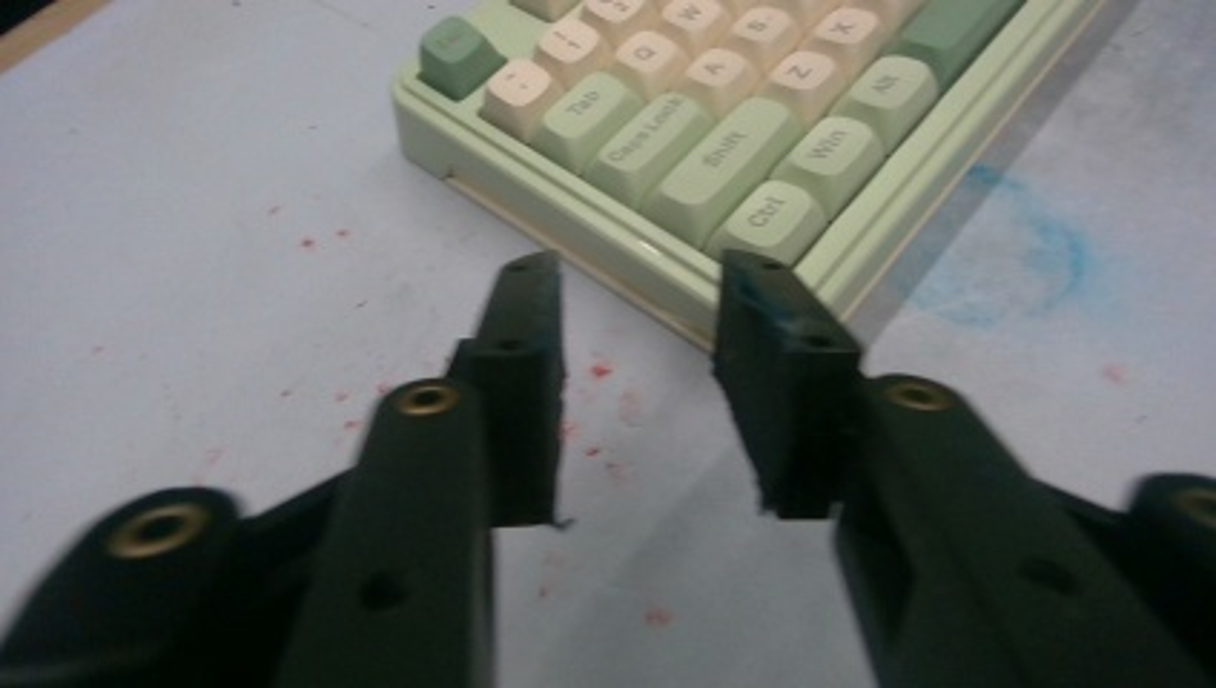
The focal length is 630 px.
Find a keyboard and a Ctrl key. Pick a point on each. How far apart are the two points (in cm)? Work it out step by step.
Keyboard: at (678, 130), depth: about 14.8 cm
Ctrl key: at (775, 225), depth: about 13.1 cm
Gap across the image: about 3.2 cm
Depth gap = 14.8 - 13.1 = 1.7 cm
Straight-line distance = sqrt(gap across the image^2 + depth gap^2) = sqrt(3.2^2 + 1.7^2) = 3.6 cm
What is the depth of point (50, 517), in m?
0.164
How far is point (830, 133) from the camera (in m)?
0.141
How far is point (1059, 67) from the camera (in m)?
0.173
